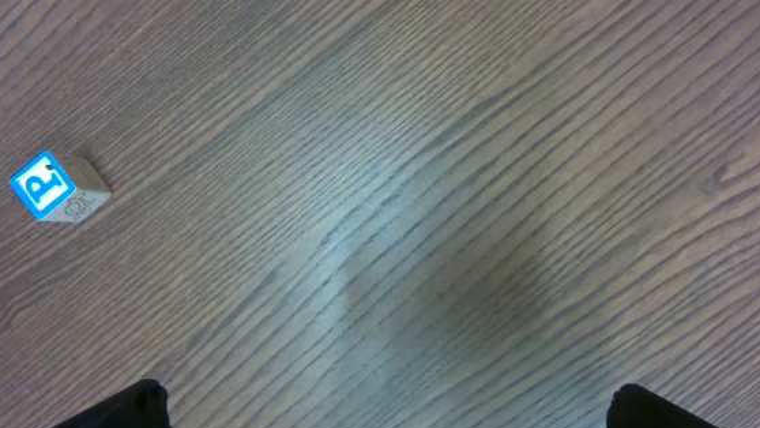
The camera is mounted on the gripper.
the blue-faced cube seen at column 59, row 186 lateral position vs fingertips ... Left by 19.4 centimetres.
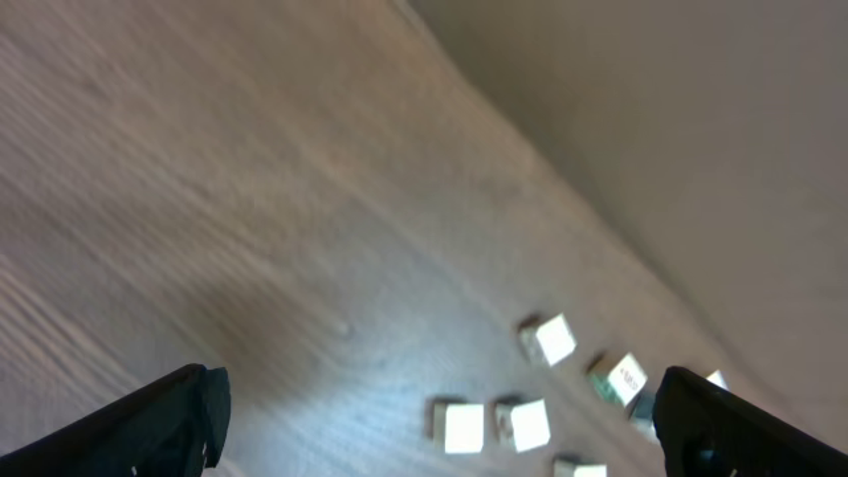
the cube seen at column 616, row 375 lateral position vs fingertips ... Right by 16.9 centimetres.
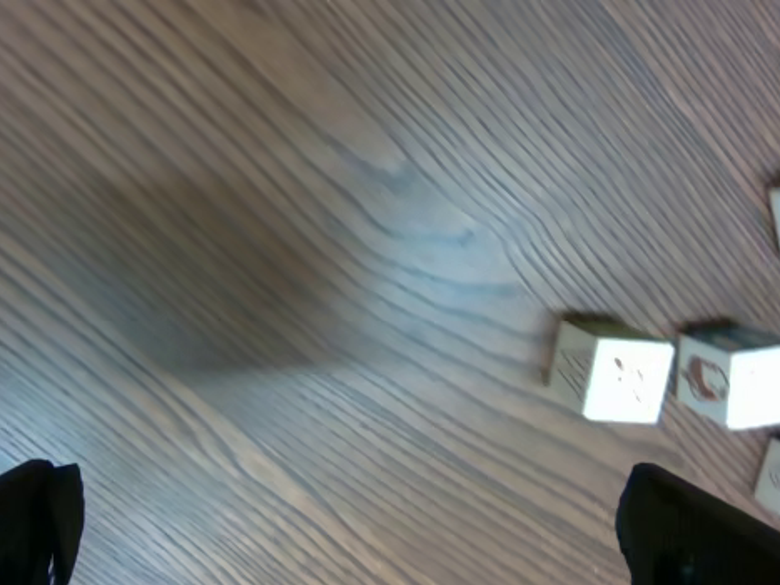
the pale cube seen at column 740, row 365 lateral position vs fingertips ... Right by 15.6 centimetres.
